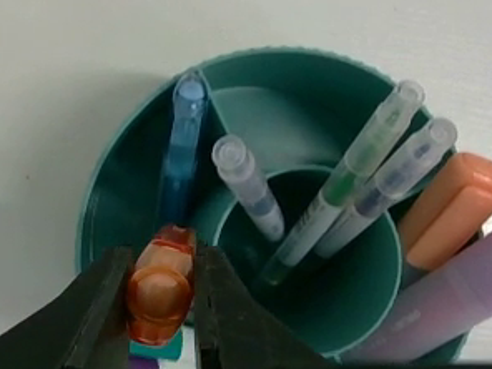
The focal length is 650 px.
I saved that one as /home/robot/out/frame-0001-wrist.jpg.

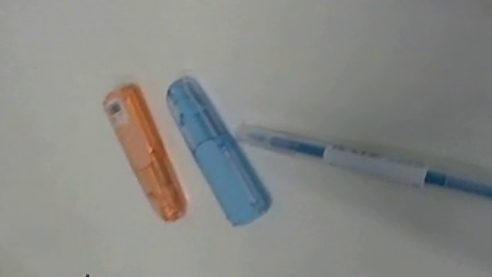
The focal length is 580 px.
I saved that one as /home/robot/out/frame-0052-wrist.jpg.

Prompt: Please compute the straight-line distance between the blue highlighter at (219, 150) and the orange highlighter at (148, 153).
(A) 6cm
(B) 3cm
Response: A

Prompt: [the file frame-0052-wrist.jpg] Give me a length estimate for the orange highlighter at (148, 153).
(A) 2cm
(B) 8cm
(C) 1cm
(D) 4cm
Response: B

